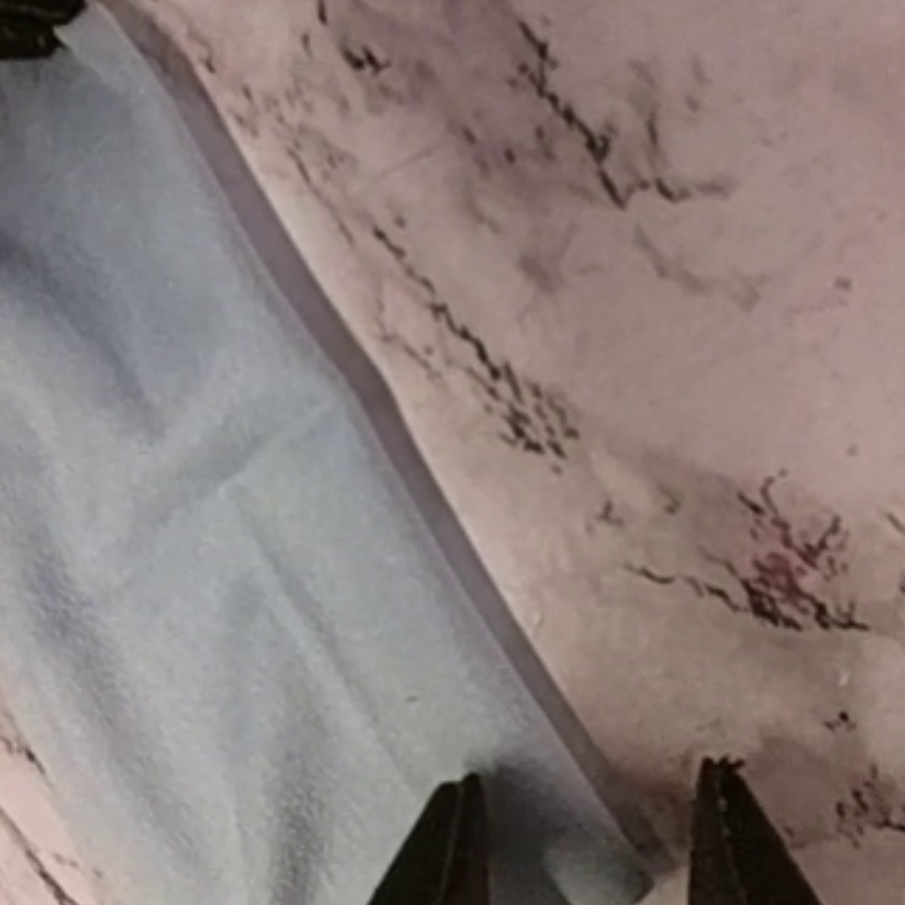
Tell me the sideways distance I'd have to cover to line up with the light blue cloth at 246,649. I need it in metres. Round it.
left: 0.04

